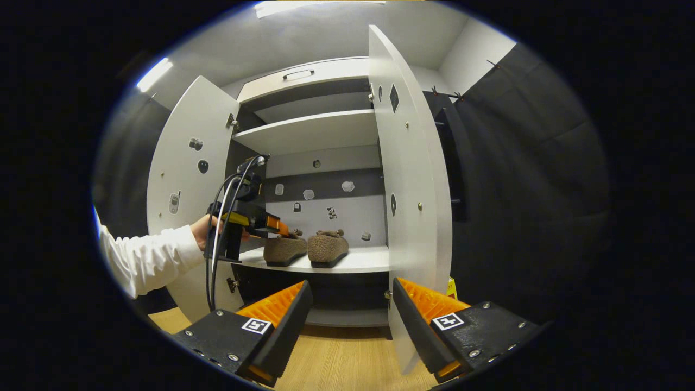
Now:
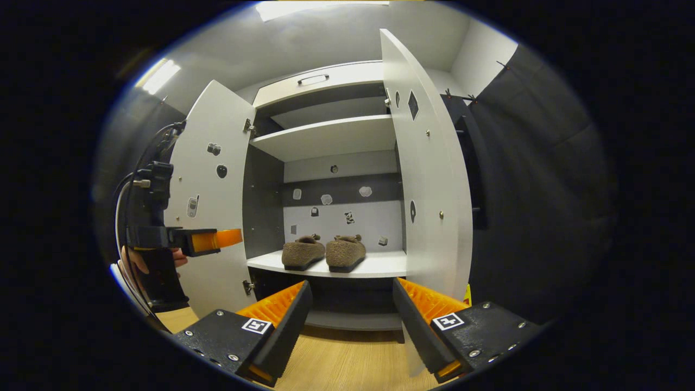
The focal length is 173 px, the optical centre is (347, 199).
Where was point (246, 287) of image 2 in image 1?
[230, 285]
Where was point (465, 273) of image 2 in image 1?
[445, 267]
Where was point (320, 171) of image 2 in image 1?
[303, 166]
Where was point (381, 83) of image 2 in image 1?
[366, 79]
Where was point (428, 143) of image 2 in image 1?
[407, 134]
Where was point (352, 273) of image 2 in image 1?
[334, 269]
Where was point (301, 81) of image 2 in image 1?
[286, 76]
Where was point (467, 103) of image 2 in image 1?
[452, 100]
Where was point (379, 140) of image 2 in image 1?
[361, 135]
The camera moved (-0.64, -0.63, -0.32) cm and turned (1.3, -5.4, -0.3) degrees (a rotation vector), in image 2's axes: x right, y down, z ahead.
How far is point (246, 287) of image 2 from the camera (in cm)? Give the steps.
In image 1: (230, 285)
Lens distortion: too large to triangulate
Estimated depth ≈ 40.8 cm
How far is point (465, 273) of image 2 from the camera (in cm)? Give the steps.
In image 1: (445, 267)
Lens distortion: too large to triangulate
Estimated depth ≈ 11.2 cm
